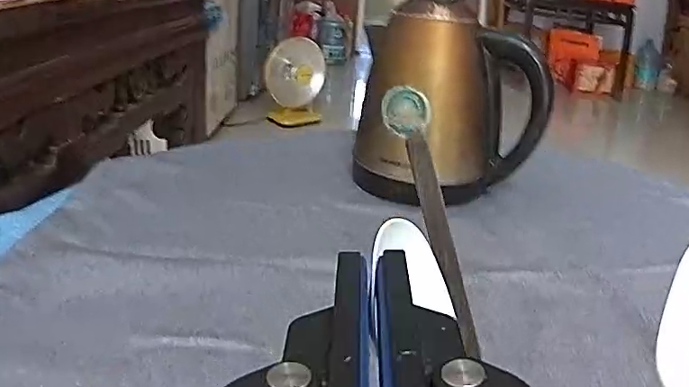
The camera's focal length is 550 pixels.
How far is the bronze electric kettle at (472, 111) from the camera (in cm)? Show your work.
True size ≈ 19.5 cm
Opposite edges: (365, 88), (544, 127)
Size in pixels = √((544 − 365)² + (127 − 88)²) = 183 px
Distance = focal length × true size ÷ size in pixels = 550 × 19.5 ÷ 183 = 58.6 cm
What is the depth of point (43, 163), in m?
0.529
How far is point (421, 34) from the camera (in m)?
0.560
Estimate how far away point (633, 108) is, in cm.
361.5
